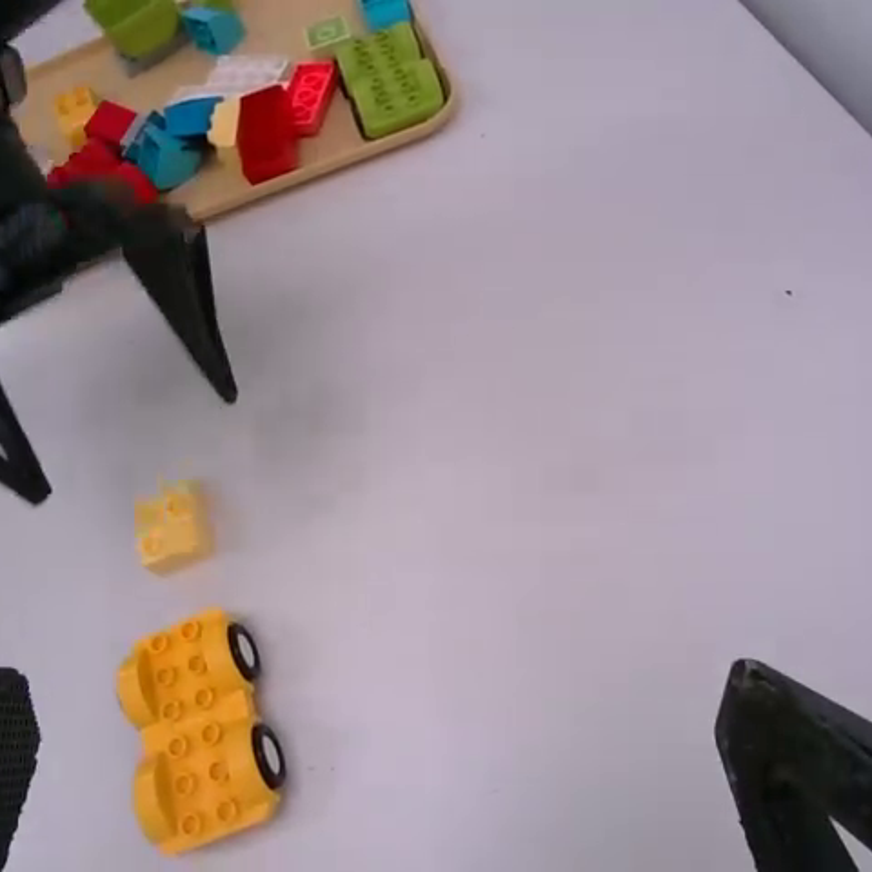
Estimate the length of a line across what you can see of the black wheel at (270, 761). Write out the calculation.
True size ~ 2.8 cm
Endpoints: (259, 723), (278, 787)
Size in the image = sqrt((278 - 259)**2 + (787 - 723)**2) = 67 px
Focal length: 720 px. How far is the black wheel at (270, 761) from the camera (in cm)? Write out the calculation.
Depth = focal length * true size / size in the image = 720 * 2.8 / 67 = 30.1 cm
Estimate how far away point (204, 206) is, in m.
0.480
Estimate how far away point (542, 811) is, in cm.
28.6
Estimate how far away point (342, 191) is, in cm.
47.5
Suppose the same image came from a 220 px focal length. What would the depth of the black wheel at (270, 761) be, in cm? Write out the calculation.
Depth = focal length * true size / size in the image = 220 * 2.8 / 67 = 9.2 cm
